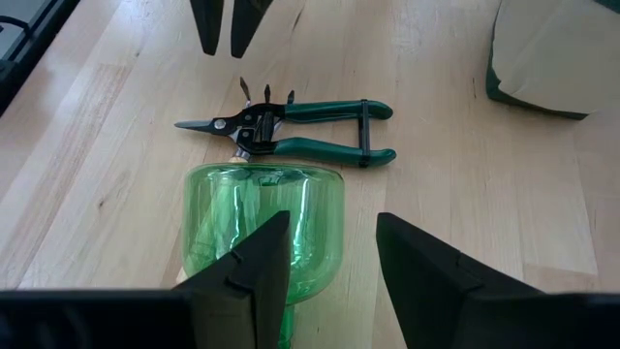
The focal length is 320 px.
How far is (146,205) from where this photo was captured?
225 mm

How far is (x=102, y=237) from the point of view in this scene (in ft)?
0.710

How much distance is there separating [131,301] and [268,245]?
4.6 centimetres

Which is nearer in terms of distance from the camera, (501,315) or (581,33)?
(501,315)

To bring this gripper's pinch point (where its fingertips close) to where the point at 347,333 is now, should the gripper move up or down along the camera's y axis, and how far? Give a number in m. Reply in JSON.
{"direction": "down", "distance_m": 0.078}

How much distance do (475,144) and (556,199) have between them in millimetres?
66

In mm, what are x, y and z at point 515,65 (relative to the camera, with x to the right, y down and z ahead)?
(147, -78, 222)

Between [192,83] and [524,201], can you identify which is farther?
[192,83]

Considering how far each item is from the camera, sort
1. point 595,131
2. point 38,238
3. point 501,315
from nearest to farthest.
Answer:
point 501,315, point 38,238, point 595,131

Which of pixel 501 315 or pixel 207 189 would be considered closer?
pixel 501 315

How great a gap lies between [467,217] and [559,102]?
0.115 metres

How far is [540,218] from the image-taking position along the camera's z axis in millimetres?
216

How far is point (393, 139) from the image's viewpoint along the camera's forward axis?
0.796ft

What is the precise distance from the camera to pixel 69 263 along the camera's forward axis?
21.0 cm

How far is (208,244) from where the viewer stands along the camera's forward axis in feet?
0.439

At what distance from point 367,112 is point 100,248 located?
0.213 m

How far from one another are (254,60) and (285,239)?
225mm

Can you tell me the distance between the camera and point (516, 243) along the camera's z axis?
0.687 ft

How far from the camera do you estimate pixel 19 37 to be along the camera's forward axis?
288 millimetres

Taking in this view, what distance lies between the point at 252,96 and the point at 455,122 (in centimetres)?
16.5

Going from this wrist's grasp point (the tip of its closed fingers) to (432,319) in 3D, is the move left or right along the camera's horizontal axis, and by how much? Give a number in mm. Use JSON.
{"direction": "right", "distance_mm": 17}

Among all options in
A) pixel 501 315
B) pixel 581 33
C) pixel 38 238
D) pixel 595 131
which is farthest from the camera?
pixel 595 131

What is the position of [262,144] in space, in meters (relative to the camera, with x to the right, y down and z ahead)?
(-0.035, -0.022, 0.231)

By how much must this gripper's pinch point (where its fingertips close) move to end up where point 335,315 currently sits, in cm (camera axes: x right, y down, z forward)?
(0.6, 6.9, 8.6)

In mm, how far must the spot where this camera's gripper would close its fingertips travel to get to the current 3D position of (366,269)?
109

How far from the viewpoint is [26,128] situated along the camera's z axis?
254mm

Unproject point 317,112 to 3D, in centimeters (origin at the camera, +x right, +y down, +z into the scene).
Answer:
(0.6, -4.8, 24.3)
